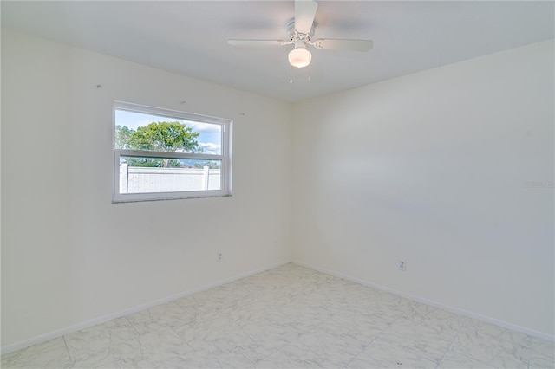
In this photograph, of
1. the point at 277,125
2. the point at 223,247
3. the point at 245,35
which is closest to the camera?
the point at 245,35

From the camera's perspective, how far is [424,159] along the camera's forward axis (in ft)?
9.80

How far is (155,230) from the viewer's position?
115 inches

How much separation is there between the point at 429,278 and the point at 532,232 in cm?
99

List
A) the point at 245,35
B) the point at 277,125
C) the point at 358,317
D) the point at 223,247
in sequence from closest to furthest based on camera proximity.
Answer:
the point at 245,35 → the point at 358,317 → the point at 223,247 → the point at 277,125

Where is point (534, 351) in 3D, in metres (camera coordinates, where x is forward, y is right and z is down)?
(2.17, 1.98, 1.29)

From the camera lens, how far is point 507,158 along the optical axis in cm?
250

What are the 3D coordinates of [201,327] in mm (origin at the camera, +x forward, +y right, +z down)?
(2475, -667, 1261)

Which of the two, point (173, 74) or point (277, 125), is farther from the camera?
point (277, 125)

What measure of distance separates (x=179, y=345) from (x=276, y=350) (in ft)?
2.50

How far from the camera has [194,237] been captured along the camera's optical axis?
3227 mm

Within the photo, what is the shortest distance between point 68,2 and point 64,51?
0.71 metres

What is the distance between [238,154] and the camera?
3.65 m

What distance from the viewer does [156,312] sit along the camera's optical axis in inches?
109

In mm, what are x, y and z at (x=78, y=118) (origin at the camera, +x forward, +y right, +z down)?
(2439, -1724, -575)

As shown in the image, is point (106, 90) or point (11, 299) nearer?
point (11, 299)

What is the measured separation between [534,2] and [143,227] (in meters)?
3.53

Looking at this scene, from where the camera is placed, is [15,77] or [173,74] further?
[173,74]

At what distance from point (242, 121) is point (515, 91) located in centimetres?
281

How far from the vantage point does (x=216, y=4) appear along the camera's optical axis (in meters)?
1.83

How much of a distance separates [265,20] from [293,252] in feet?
10.7

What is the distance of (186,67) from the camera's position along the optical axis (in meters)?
2.87

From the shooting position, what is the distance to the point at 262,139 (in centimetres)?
393
